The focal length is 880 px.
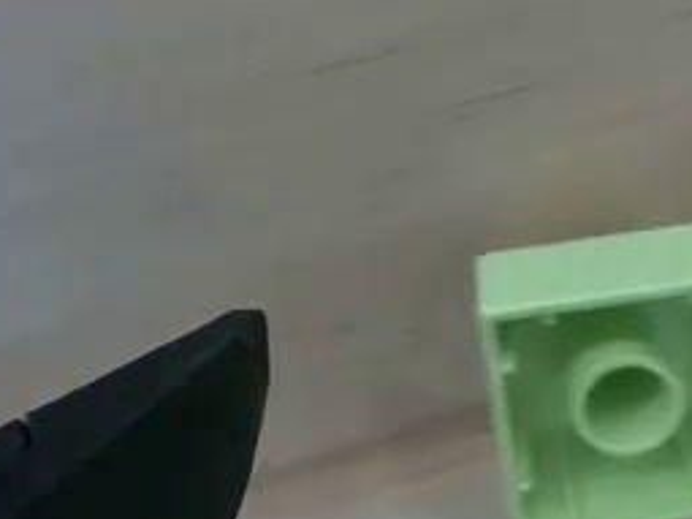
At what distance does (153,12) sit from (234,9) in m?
0.010

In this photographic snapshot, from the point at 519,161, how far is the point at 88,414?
6.3 cm

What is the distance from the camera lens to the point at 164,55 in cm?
11.7

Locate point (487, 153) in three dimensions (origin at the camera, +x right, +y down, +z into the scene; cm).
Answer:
(1.9, -1.4, 11.6)

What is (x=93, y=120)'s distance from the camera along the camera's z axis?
4.78 inches

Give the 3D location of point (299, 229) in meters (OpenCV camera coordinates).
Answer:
(-0.006, -0.004, 0.123)

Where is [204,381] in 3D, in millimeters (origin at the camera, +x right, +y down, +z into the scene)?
(-14, 12, 92)

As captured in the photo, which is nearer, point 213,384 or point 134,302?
point 213,384

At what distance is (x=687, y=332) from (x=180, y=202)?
6.9 cm

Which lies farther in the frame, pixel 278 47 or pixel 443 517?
pixel 443 517

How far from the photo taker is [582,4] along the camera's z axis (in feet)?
0.352

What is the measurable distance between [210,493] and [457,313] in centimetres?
4.5

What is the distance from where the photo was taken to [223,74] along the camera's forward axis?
0.384ft

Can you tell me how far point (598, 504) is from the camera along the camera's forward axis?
108 mm

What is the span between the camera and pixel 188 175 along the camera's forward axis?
0.123 m

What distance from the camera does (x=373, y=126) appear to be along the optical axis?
0.117 m

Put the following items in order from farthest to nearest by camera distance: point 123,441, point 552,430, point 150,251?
point 150,251 → point 552,430 → point 123,441

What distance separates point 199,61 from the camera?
0.383 ft

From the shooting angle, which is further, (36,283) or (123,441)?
(36,283)

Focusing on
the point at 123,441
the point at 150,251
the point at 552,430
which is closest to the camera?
the point at 123,441

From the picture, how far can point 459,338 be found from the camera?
126 millimetres

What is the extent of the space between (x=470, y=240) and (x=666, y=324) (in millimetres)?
31
